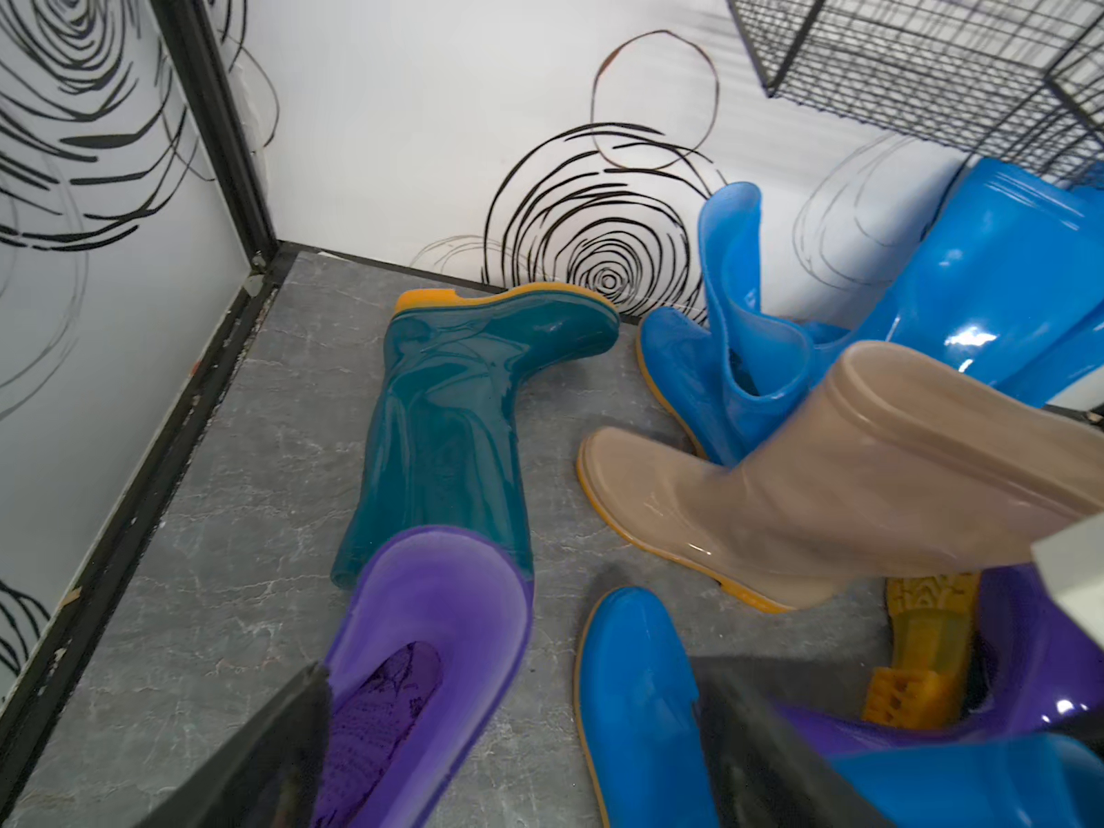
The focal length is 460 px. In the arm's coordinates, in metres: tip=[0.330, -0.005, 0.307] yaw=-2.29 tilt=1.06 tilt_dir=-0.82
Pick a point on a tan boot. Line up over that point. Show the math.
Tan boot: at (915, 475)
Spot straight below the gripper: (494, 695)
Offset right in the image: about 0.218 m
Offset up in the image: about 0.095 m
Image right, in the arm's axes = (cos(yaw), sin(yaw)) = (cos(-2.29), sin(-2.29)) = (-0.659, -0.752)
Image up, in the arm's axes = (-sin(yaw), cos(yaw)) = (0.752, -0.659)
Move = offset right * image right + offset up * image up = 0.218 * (-0.659, -0.752) + 0.095 * (0.752, -0.659) = (-0.072, -0.227) m
Goal = tip + move = (0.330, -0.005) + (-0.072, -0.227) = (0.258, -0.232) m
Length of the move = sqrt((-0.072)^2 + (-0.227)^2) = 0.238 m
Lined up to begin with (within 0.02 m)? 0.238 >= 0.02, so no
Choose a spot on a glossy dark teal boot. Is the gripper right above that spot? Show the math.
Glossy dark teal boot: at (464, 349)
Spot straight below the gripper: (494, 695)
Offset right in the image: about -0.008 m
Offset up in the image: about 0.283 m
Image right, in the arm's axes = (cos(yaw), sin(yaw)) = (cos(-2.29), sin(-2.29)) = (-0.659, -0.752)
Image up, in the arm's axes = (-sin(yaw), cos(yaw)) = (0.752, -0.659)
Move = offset right * image right + offset up * image up = -0.008 * (-0.659, -0.752) + 0.283 * (0.752, -0.659) = (0.218, -0.180) m
Goal = tip + move = (0.330, -0.005) + (0.218, -0.180) = (0.548, -0.185) m
Length of the move = sqrt(0.218^2 + (-0.180)^2) = 0.283 m
Lined up (within 0.02 m)? 0.283 >= 0.02, so no
